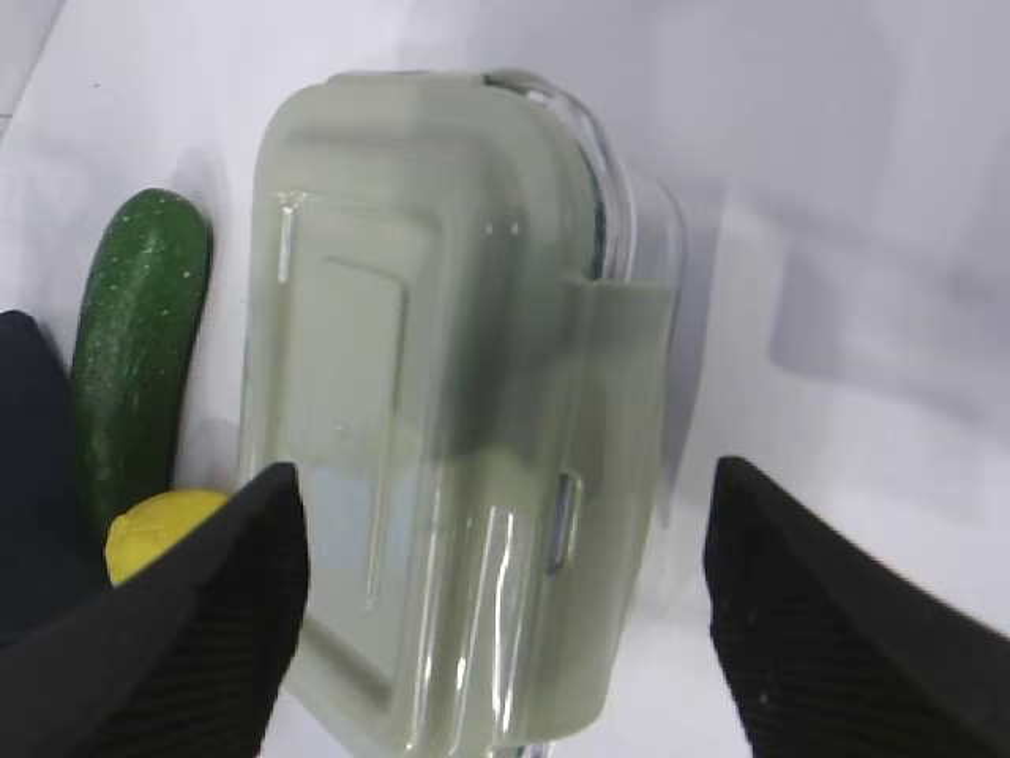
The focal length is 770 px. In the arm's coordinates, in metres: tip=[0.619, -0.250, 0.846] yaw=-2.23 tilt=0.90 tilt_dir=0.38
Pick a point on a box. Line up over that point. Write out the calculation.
Box: pixel (460, 411)
Going straight down, the gripper lands at: (530, 505)
Gap right in the image ≈ -0.012 m
Gap up in the image ≈ 0.015 m
Image right, in the arm's axes = (cos(yaw), sin(yaw)) = (cos(-2.23), sin(-2.23)) = (-0.612, -0.790)
Image up, in the arm's axes = (-sin(yaw), cos(yaw)) = (0.790, -0.612)
Move = gap right × image right + gap up × image up = -0.012 × (-0.612, -0.790) + 0.015 × (0.790, -0.612) = (0.019, 0.000) m
Goal = tip + move = (0.619, -0.250) + (0.019, 0.000) = (0.638, -0.250) m
Distance to move = √(0.019² + 0.000²) = 0.019 m
Already lined up (within 0.02 m)? 0.019 < 0.02, so yes
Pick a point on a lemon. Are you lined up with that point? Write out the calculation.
Lemon: pixel (160, 523)
Going straight down, the gripper lands at: (530, 505)
Gap right in the image ≈ -0.198 m
Gap up in the image ≈ -0.040 m
Image right, in the arm's axes = (cos(yaw), sin(yaw)) = (cos(-2.23), sin(-2.23)) = (-0.612, -0.790)
Image up, in the arm's axes = (-sin(yaw), cos(yaw)) = (0.790, -0.612)
Move = gap right × image right + gap up × image up = -0.198 × (-0.612, -0.790) + (-0.040) × (0.790, -0.612) = (0.090, 0.181) m
Goal = tip + move = (0.619, -0.250) + (0.090, 0.181) = (0.709, -0.069) m
Distance to move = √(0.090² + 0.181²) = 0.202 m
Lined up (within 0.02 m)? 0.202 ≥ 0.02, so no
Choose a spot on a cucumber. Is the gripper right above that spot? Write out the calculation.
Cucumber: pixel (139, 338)
Going straight down, the gripper lands at: (530, 505)
Gap right in the image ≈ -0.233 m
Gap up in the image ≈ 0.026 m
Image right, in the arm's axes = (cos(yaw), sin(yaw)) = (cos(-2.23), sin(-2.23)) = (-0.612, -0.790)
Image up, in the arm's axes = (-sin(yaw), cos(yaw)) = (0.790, -0.612)
Move = gap right × image right + gap up × image up = -0.233 × (-0.612, -0.790) + 0.026 × (0.790, -0.612) = (0.163, 0.168) m
Goal = tip + move = (0.619, -0.250) + (0.163, 0.168) = (0.782, -0.082) m
Distance to move = √(0.163² + 0.168²) = 0.234 m
Lined up (within 0.02 m)? 0.234 ≥ 0.02, so no
